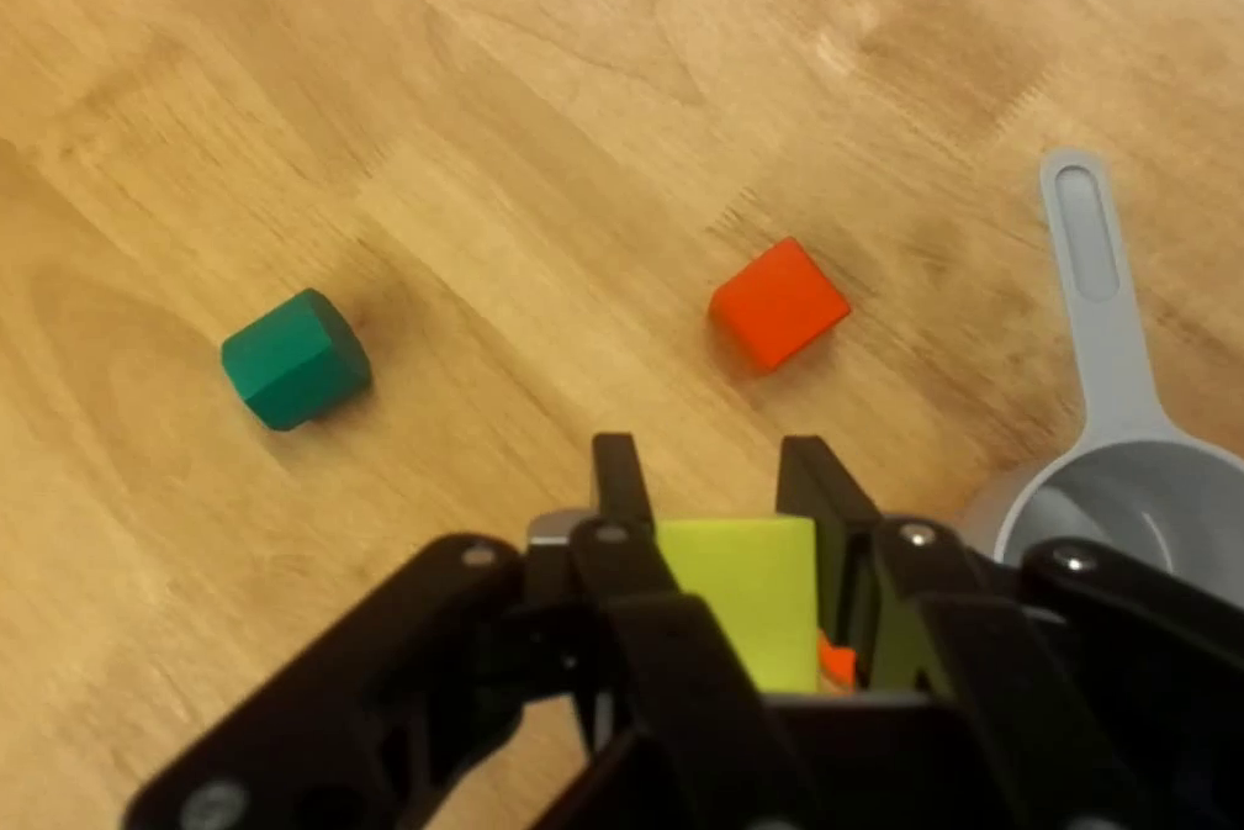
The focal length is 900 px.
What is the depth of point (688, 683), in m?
0.089
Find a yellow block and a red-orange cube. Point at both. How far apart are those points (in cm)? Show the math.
Yellow block: at (740, 583), depth ≈ 14.4 cm
Red-orange cube: at (778, 307), depth ≈ 29.7 cm
Gap across the image ≈ 7.4 cm
Depth gap = 29.7 - 14.4 = 15.3 cm
Distance = sqrt(gap across the image^2 + depth gap^2) = sqrt(7.4^2 + 15.3^2) = 17.0 cm
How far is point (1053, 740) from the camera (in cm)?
8.0
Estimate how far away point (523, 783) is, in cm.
32.3
